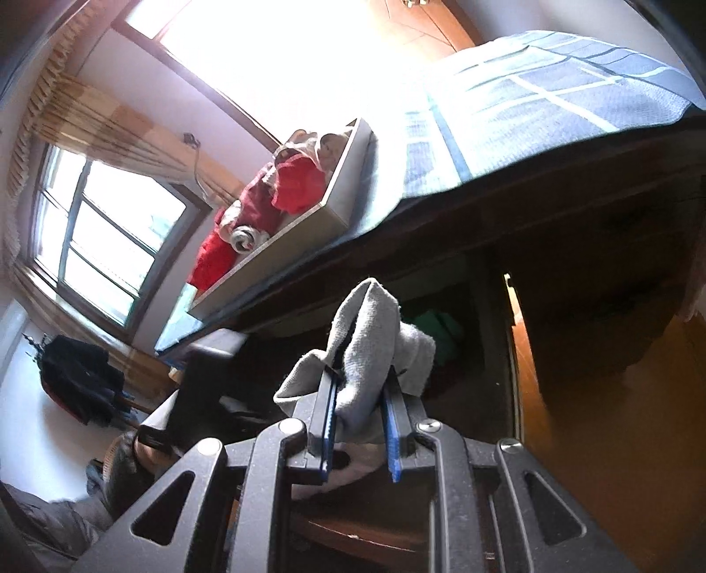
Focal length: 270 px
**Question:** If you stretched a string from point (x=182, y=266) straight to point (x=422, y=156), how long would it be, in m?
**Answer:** 1.820 m.

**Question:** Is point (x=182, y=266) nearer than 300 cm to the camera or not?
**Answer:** Yes.

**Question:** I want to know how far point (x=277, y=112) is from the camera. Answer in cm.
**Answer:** 107.4 cm.

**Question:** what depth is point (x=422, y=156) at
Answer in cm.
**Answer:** 16.4 cm.

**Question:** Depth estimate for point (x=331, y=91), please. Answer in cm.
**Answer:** 102.1 cm.

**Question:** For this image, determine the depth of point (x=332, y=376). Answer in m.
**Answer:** 0.103 m.

